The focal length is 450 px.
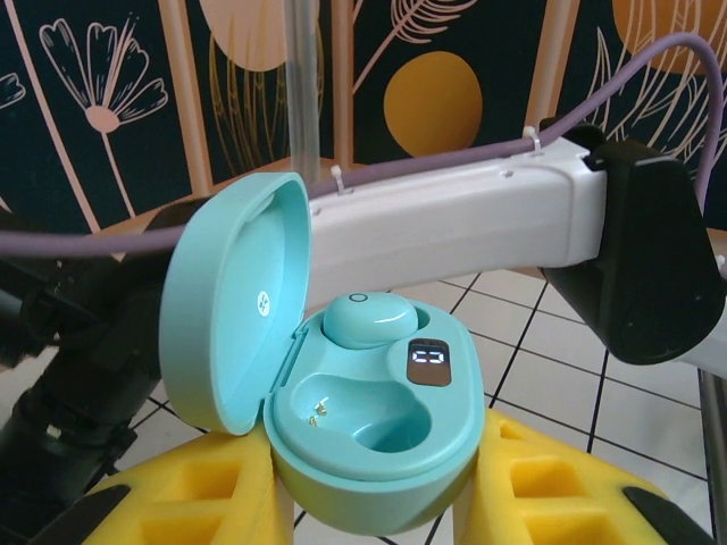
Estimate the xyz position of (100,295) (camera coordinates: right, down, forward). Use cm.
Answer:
(-13.4, 1.1, 22.9)

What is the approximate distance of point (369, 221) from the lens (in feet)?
0.696

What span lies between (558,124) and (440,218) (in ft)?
0.297

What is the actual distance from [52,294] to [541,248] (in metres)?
0.240

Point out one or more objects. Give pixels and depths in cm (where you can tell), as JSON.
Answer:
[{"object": "little lit display", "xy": [428, 363], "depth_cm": 8.7}, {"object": "teal charging case", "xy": [375, 453], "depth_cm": 6.8}, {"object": "lid", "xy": [227, 308]}]

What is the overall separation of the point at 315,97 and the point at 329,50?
0.280ft

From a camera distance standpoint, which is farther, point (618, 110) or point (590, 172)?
point (618, 110)

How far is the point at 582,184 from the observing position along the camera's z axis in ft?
0.667

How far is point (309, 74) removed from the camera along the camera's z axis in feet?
2.697

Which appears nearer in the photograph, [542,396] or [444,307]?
[542,396]

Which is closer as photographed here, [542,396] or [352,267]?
[352,267]

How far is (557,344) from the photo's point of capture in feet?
1.884

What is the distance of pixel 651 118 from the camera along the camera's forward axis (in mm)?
611

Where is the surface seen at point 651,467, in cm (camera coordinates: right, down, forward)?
(27.4, 18.2, 42.0)

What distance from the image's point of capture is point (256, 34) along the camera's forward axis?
28.83 inches

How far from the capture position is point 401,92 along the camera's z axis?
77.2 cm

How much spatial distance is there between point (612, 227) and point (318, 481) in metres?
0.194

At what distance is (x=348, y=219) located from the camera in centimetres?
21.1
